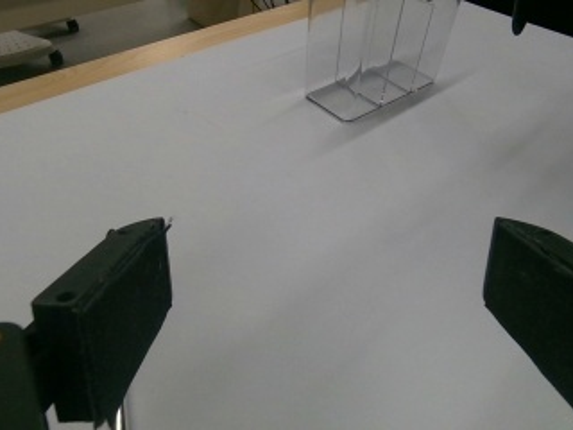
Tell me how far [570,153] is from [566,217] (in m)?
0.081

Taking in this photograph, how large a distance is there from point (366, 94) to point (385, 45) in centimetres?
4.0

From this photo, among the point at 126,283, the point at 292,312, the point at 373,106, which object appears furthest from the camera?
the point at 373,106

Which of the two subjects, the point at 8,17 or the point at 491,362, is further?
the point at 8,17

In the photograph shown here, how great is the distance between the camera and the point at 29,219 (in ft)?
0.831

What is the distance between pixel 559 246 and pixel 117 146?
0.304 m

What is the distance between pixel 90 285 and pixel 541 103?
421mm

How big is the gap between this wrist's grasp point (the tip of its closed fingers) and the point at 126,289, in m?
0.057

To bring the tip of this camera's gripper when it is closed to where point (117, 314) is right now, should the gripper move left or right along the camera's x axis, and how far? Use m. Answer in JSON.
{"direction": "left", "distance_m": 0.042}

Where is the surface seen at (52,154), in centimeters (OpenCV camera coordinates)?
(-18.1, -4.7, 29.8)

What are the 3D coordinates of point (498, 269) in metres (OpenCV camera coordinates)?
(0.050, 0.013, 0.091)

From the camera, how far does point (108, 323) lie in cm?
6.9

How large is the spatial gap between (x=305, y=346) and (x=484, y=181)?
0.614 ft

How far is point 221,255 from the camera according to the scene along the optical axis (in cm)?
23.7

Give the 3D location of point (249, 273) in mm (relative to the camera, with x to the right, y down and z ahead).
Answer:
(-22, 34, 228)

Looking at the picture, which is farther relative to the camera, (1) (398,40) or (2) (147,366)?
(1) (398,40)

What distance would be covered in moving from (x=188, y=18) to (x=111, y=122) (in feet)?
6.134

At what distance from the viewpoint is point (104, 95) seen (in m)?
0.357

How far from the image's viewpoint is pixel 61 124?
1.069 feet

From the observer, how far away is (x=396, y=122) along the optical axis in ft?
1.104

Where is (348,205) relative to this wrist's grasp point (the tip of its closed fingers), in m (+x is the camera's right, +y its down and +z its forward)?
(0.032, -0.013, 0.154)

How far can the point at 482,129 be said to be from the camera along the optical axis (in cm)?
33.1

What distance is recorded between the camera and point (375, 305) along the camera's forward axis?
215 mm

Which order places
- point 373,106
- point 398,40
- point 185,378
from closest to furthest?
point 185,378 → point 398,40 → point 373,106

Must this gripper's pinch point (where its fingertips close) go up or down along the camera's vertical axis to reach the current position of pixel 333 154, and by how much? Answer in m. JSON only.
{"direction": "up", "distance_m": 0.053}

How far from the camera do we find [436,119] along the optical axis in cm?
34.2
